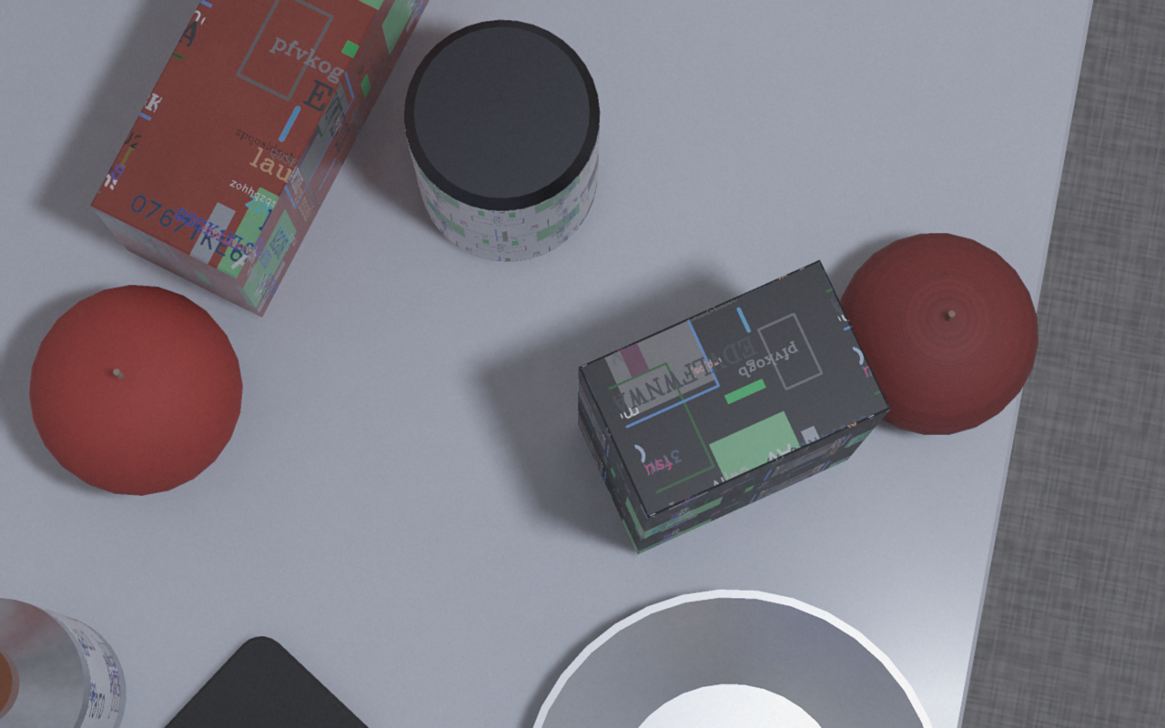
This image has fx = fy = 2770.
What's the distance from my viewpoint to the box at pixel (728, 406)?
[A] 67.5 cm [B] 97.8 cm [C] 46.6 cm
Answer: [B]
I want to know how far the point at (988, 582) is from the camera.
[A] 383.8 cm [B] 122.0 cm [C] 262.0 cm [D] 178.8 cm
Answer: [D]
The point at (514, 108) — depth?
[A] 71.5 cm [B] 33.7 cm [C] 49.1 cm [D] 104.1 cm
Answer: [D]
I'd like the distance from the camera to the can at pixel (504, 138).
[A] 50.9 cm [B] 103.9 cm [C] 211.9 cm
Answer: [B]
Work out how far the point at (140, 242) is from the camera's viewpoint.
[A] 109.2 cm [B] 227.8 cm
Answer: [A]
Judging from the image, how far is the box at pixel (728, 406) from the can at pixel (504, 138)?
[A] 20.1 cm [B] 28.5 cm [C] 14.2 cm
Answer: [C]
